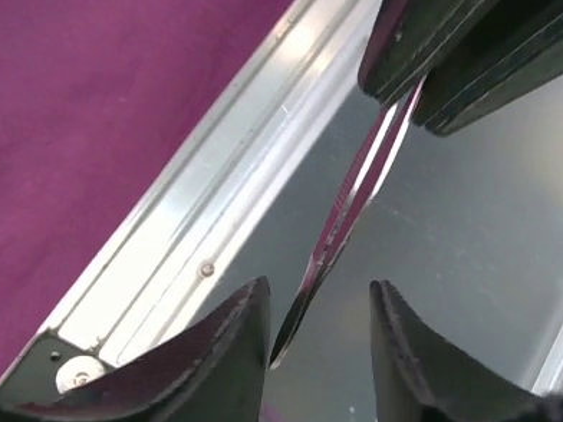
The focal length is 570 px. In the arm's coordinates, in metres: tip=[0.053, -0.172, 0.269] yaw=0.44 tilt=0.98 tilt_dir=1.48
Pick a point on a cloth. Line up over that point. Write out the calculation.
Cloth: at (65, 32)
Where the gripper would land: (95, 223)
Error right in the image ~ -0.015 m
Error up in the image ~ 0.115 m
Image right, in the arm's axes = (cos(yaw), sin(yaw)) = (cos(0.44), sin(0.44)) = (0.905, 0.426)
Image up, in the arm's axes = (-sin(yaw), cos(yaw)) = (-0.426, 0.905)
Move = error right * image right + error up * image up = -0.015 * (0.905, 0.426) + 0.115 * (-0.426, 0.905) = (-0.063, 0.098) m
Target = tip + move = (0.053, -0.172) + (-0.063, 0.098) = (-0.010, -0.074) m
Distance to move = sqrt((-0.063)**2 + 0.098**2) = 0.117 m
Lined up before the move (within 0.02 m)? 0.117 >= 0.02, so no
